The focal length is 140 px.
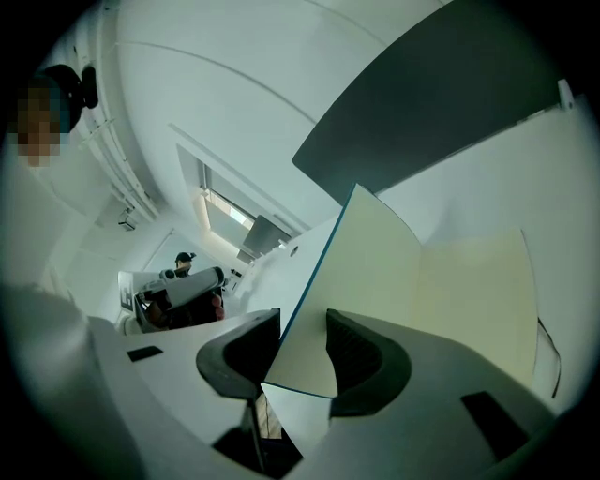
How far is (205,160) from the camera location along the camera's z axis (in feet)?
2.230

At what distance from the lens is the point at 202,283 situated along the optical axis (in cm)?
15.2

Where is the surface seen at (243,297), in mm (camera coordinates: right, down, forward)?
(-499, 480, 1093)

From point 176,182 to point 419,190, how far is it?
5.974 feet

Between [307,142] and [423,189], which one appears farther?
[307,142]

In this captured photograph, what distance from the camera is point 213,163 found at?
2.221ft

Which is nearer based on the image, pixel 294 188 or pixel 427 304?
pixel 427 304

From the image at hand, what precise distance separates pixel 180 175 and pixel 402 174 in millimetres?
1535

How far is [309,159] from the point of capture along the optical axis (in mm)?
371

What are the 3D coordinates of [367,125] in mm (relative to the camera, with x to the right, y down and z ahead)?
(139, -250, 240)

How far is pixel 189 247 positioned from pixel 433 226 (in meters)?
3.128

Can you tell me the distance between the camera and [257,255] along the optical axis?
1.520 meters

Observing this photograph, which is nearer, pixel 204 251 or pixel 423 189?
pixel 423 189

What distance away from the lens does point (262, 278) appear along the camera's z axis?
925 millimetres

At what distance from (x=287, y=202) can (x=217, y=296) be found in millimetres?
637

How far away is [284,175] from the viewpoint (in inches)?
23.92

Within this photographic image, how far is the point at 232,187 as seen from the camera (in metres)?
1.170
